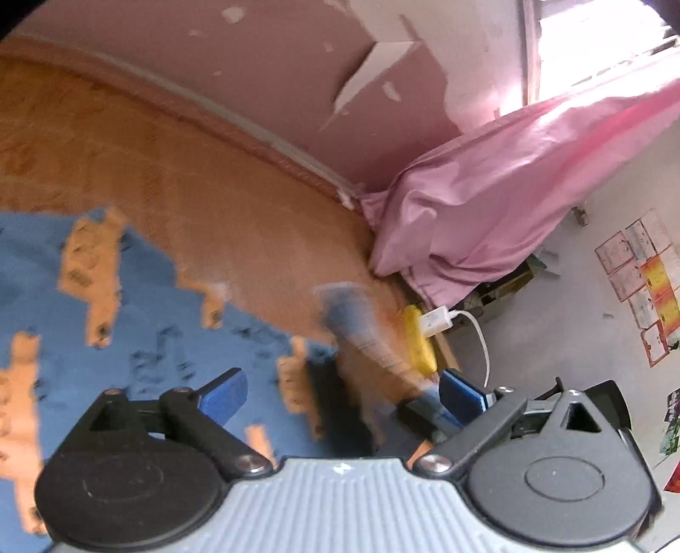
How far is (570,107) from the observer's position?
542 millimetres

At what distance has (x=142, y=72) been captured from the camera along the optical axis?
11.42 inches

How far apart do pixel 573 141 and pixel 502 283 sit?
527 mm

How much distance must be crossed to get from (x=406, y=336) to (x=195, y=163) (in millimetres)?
504

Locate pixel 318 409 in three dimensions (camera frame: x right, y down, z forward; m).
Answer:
(-0.027, 0.118, 0.305)

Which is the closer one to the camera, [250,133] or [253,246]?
[253,246]

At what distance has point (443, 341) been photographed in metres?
0.740

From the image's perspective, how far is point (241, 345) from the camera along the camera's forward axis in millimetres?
267

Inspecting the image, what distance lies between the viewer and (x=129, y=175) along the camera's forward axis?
22.5 centimetres

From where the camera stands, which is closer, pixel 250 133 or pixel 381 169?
pixel 250 133

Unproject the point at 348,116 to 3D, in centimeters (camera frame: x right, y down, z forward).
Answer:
(0.7, -36.3, 57.7)

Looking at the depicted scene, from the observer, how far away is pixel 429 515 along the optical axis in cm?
4.3

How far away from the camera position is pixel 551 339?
1787 mm

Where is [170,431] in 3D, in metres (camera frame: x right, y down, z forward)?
(-0.051, 0.040, 0.075)

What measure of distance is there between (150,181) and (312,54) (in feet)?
1.155

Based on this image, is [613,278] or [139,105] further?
[613,278]

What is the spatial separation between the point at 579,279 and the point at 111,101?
2428mm

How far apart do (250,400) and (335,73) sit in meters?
0.531

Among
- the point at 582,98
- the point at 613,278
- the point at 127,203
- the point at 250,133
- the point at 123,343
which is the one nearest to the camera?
the point at 123,343

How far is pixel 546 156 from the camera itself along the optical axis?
24.70 inches

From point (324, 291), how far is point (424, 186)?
0.384 meters

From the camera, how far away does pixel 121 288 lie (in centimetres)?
18.7

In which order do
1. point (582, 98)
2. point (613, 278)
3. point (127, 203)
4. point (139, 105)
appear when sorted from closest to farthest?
point (127, 203) < point (139, 105) < point (582, 98) < point (613, 278)
